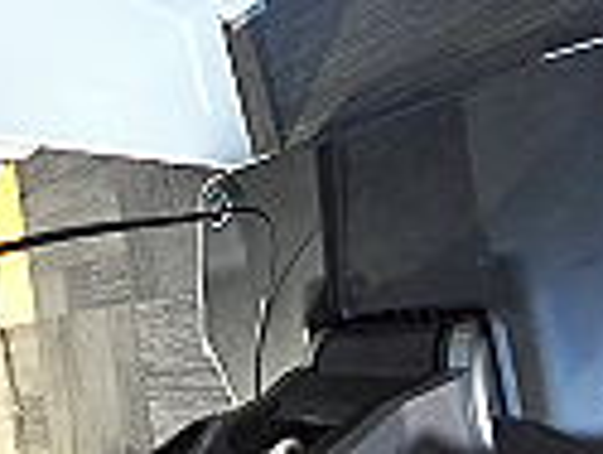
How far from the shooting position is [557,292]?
38.8 cm

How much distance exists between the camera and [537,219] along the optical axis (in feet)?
1.324

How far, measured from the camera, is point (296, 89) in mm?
901

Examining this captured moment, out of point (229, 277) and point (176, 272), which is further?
point (176, 272)

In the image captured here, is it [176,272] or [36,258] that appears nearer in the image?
[176,272]

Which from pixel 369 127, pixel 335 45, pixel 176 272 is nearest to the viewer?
pixel 369 127

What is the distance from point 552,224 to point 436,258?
12.3cm

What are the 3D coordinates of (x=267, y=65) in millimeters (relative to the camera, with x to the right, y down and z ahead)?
(-75, -360, 940)

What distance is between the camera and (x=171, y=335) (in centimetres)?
109.4

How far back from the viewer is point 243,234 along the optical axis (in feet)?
2.025

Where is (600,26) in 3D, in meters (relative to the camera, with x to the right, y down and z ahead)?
(0.426, -0.286, 0.609)

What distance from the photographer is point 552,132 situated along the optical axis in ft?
1.323

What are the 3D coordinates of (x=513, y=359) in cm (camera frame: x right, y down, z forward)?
(20.1, 12.6, 40.1)

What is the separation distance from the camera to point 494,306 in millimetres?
413

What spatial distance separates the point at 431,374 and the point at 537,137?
0.247m

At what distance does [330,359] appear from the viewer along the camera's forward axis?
42.3 centimetres

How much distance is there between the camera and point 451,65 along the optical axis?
0.727 m

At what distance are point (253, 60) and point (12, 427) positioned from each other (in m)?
1.669

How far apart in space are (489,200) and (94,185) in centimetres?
119.9

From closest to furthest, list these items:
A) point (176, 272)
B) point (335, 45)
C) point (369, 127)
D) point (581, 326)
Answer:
point (581, 326), point (369, 127), point (335, 45), point (176, 272)

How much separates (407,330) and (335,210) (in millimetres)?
204

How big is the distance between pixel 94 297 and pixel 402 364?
1165mm
